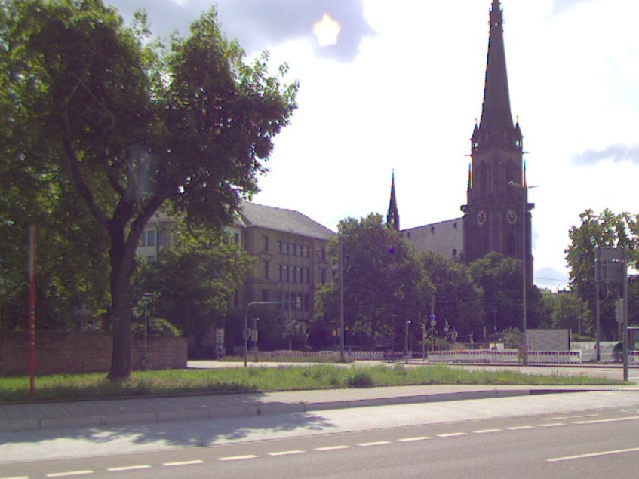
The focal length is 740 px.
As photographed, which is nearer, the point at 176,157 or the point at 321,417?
the point at 321,417

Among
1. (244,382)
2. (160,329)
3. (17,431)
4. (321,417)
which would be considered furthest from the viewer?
(160,329)

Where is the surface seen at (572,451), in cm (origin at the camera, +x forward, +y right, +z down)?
(831, 298, 239)

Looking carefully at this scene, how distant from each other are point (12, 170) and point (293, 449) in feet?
93.3

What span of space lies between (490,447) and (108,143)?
16.9 m

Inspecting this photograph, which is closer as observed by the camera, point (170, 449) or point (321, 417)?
point (170, 449)

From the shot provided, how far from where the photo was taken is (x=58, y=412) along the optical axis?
44.8 ft

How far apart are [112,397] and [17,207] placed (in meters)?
20.1

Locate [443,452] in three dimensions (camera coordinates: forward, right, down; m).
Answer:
(8.93, 1.54, 2.53)

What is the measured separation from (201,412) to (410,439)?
565 cm

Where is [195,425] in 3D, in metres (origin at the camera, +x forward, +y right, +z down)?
(12.95, -2.14, 3.10)

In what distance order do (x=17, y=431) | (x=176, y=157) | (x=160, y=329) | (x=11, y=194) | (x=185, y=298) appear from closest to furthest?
(x=17, y=431), (x=176, y=157), (x=11, y=194), (x=160, y=329), (x=185, y=298)

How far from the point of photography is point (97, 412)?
1385cm

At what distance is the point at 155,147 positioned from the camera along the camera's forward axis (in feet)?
67.6

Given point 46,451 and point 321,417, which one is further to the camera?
point 321,417

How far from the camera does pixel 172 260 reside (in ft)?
202

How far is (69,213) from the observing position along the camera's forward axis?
37.7 metres

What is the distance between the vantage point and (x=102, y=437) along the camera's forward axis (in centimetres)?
1170

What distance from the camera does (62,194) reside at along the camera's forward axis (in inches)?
1417

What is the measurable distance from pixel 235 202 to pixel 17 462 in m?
13.9

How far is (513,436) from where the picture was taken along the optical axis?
9847 millimetres

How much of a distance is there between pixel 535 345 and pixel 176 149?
4293 centimetres

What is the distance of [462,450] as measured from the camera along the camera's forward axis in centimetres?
905
